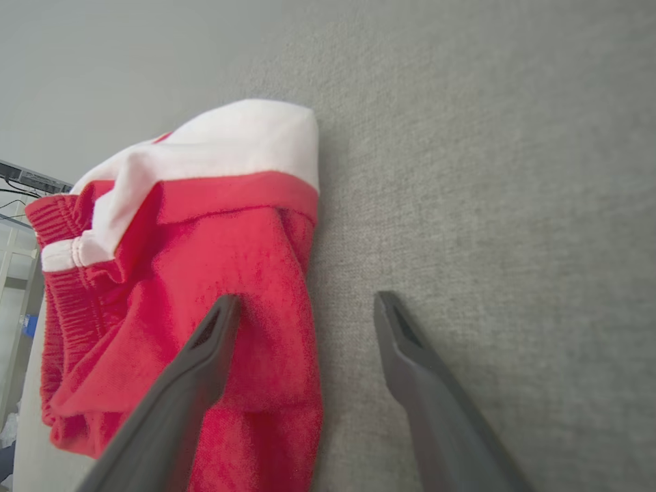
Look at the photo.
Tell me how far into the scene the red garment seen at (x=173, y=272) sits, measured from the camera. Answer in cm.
Approximately 12.8 centimetres.
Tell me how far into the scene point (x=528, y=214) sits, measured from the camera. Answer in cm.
Approximately 7.2 centimetres.
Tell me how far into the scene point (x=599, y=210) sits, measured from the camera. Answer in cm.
Approximately 6.4 centimetres.
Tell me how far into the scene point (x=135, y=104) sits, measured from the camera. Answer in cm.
Approximately 67.4 centimetres.
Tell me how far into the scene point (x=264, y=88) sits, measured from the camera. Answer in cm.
Approximately 17.3 centimetres.
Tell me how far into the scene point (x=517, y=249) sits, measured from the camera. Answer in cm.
Approximately 7.1 centimetres.
